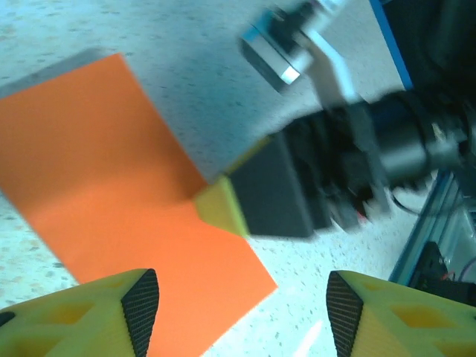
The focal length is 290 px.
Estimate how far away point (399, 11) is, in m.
0.54
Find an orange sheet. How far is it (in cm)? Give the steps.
Pixel: (97, 172)
Endpoints: (37, 86), (211, 344)
Size in the image = sqrt((211 - 37)**2 + (344 - 86)**2) = 311 px
True size ~ 20.0 cm
Depth = focal length * true size / size in the image = 290 * 20.0 / 311 = 18.6 cm
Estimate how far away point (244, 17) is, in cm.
29.5
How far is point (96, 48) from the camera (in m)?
0.20
